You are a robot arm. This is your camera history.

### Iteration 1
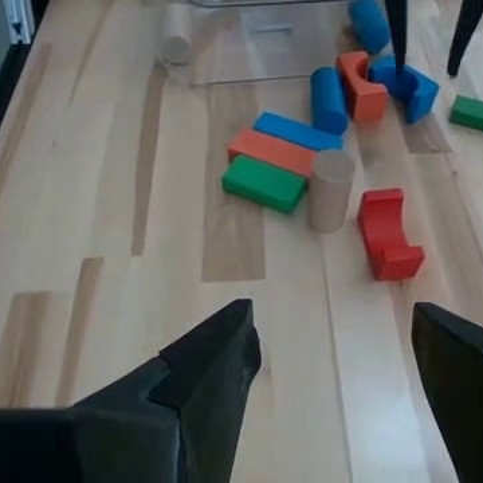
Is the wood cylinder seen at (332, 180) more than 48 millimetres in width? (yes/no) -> No.
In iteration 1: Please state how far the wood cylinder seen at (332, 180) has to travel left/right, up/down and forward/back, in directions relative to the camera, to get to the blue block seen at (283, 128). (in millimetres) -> 34 millimetres to the left, then 58 millimetres up, then 88 millimetres forward.

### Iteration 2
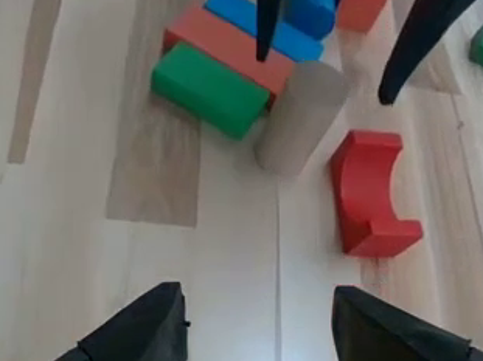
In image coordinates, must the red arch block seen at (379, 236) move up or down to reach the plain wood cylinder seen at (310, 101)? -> Up.

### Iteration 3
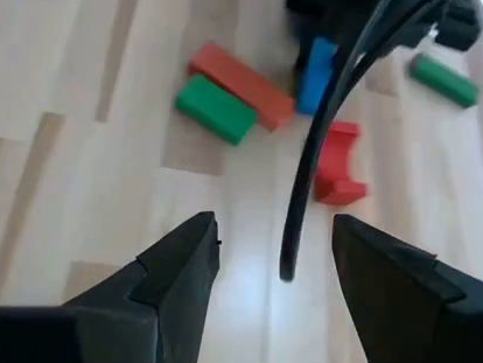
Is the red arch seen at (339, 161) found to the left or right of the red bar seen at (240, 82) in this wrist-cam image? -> Right.
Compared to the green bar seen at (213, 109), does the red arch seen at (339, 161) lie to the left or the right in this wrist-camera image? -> Right.
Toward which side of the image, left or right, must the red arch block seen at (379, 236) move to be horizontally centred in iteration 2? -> Left.
